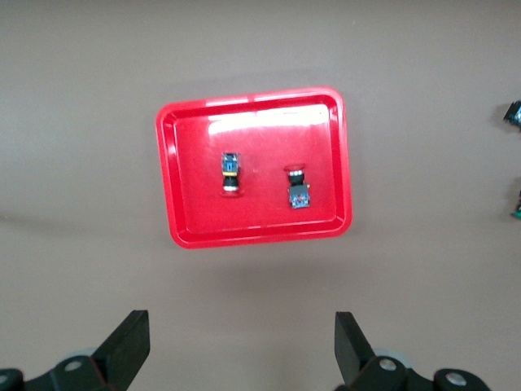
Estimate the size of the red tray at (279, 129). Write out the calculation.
True span: about 32.9 cm
Edges: (164, 178), (348, 159)
Span in the image = sqrt((348 - 164)^2 + (178 - 159)^2) = 185 px
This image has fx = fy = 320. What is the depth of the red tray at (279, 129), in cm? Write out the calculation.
Depth = focal length * true span / span in the image = 320 * 32.9 / 185 = 56.9 cm
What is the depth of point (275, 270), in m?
0.613
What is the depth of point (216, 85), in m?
0.570
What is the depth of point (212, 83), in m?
0.569
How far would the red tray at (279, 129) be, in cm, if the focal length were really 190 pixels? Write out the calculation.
Depth = focal length * true span / span in the image = 190 * 32.9 / 185 = 33.8 cm
